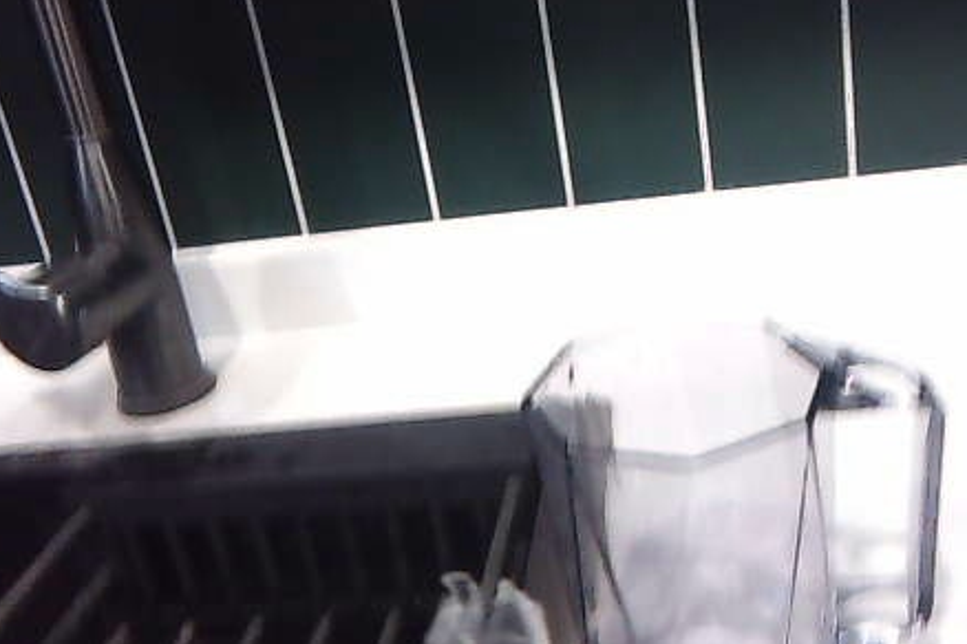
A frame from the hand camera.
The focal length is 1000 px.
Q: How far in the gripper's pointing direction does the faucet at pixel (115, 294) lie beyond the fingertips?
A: 32.1 cm.
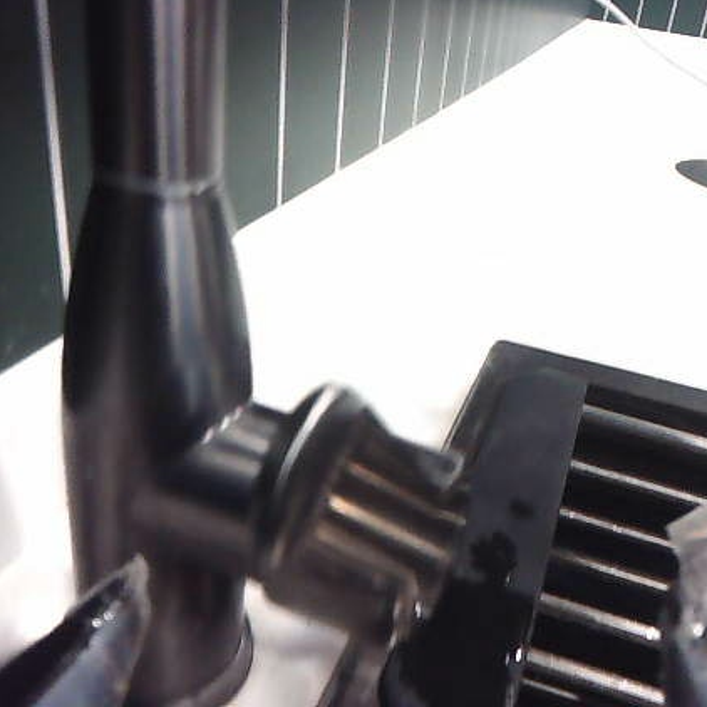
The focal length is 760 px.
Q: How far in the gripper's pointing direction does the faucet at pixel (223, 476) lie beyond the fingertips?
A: 5.9 cm.
